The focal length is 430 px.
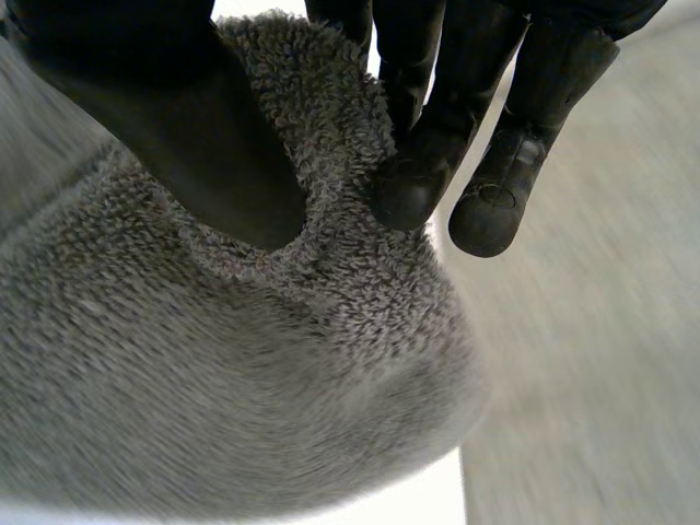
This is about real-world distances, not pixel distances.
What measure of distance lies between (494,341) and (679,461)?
9.92 inches

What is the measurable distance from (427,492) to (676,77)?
724 mm

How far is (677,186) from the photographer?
60.9 cm

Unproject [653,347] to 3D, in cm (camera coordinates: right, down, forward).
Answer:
(39.5, 11.4, 54.9)

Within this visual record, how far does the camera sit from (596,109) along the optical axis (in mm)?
721

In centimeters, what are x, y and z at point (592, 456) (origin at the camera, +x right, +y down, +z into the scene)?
(31.0, 24.9, 53.7)

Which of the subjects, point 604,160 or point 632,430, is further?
point 604,160

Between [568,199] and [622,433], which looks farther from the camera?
[568,199]

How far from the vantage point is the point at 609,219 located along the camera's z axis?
64.0 cm

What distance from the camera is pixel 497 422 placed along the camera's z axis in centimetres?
61.1

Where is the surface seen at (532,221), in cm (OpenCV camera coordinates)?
(30.5, -6.1, 70.4)

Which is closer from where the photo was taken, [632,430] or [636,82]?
[632,430]

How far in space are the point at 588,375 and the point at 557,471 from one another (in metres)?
0.132

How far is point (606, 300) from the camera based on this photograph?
600 millimetres

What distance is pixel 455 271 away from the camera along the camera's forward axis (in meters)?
0.741

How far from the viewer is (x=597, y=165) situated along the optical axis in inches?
26.87

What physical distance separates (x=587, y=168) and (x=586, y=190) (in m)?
0.041

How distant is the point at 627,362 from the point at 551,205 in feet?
0.869

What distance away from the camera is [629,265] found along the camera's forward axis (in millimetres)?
601

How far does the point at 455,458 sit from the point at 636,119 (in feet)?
1.949

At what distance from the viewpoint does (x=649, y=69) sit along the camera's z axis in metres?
0.701
